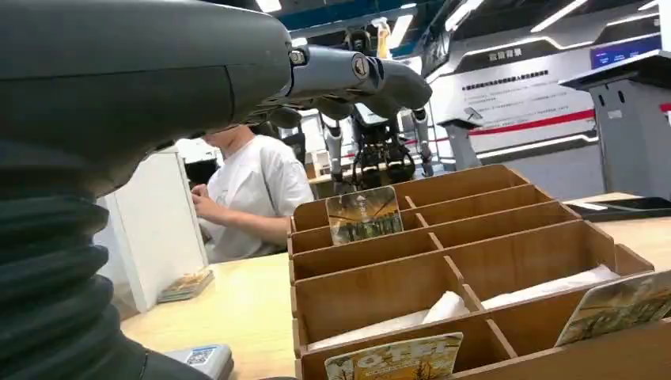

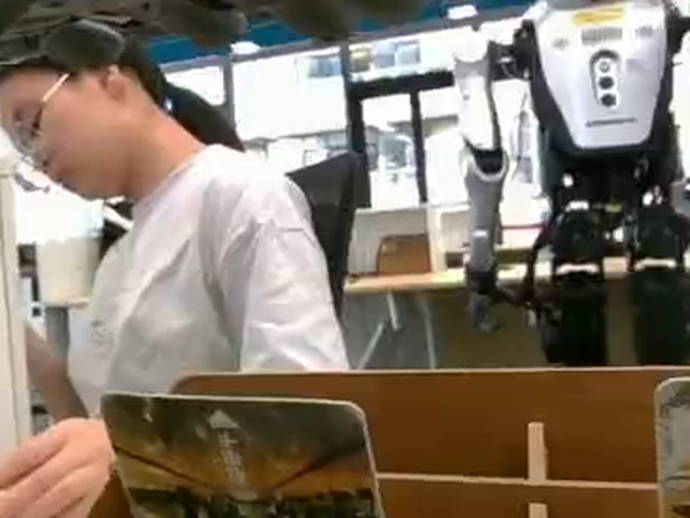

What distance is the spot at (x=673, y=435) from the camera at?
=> From where the picture was taken, the spot at (x=673, y=435) is about 4.6 in away.
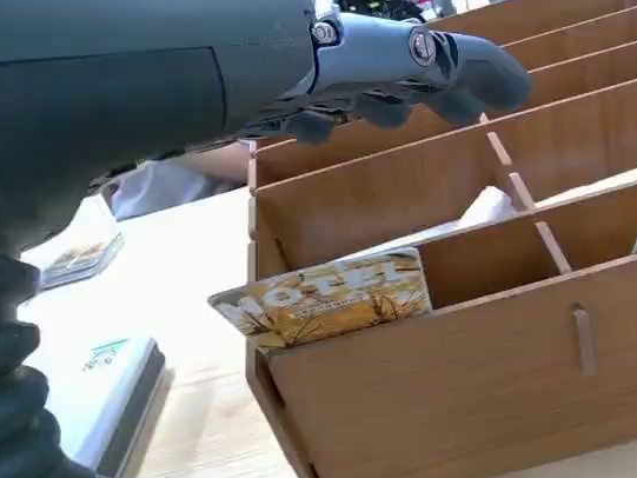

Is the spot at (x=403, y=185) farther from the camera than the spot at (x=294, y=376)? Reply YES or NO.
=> YES
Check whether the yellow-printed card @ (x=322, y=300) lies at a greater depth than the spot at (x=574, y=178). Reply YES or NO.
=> NO
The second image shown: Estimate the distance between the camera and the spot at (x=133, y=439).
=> Looking through the camera, the spot at (x=133, y=439) is about 5.9 in away.
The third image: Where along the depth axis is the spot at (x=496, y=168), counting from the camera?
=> The distance from the camera to the spot at (x=496, y=168) is 6.9 in.
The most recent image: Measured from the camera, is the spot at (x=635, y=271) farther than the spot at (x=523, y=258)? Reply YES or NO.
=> NO
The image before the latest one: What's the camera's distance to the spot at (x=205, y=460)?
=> The spot at (x=205, y=460) is at a depth of 5.8 in.
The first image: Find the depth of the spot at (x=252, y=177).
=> The spot at (x=252, y=177) has a depth from the camera of 31.9 in.
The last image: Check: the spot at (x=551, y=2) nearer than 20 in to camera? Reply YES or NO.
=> YES
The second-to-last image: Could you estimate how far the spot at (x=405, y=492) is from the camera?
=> The estimated depth of the spot at (x=405, y=492) from the camera is 6.4 in.
